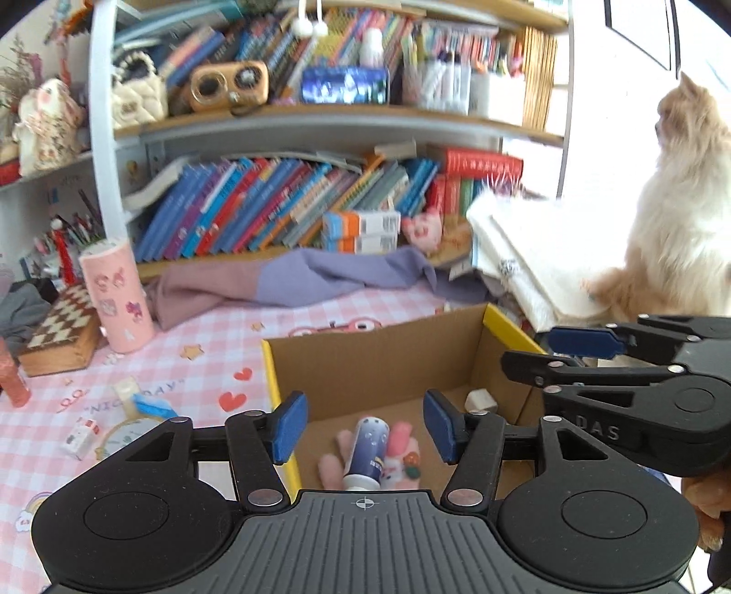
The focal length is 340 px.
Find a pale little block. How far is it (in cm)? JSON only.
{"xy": [480, 401], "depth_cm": 34.9}
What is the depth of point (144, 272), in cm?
57.6
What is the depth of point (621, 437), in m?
0.091
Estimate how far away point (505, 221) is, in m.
0.559
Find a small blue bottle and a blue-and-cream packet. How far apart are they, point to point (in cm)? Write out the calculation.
Small blue bottle: at (366, 452), depth ≈ 27.8 cm
Blue-and-cream packet: at (146, 404), depth ≈ 29.5 cm
Offset in the image plane ≈ 23.2 cm
Depth offset = 29.5 - 27.8 = 1.7 cm
Total distance = √(offset in the image plane² + depth offset²) = √(23.2² + 1.7²) = 23.3 cm
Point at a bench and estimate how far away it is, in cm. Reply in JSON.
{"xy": [205, 338], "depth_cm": 47.2}
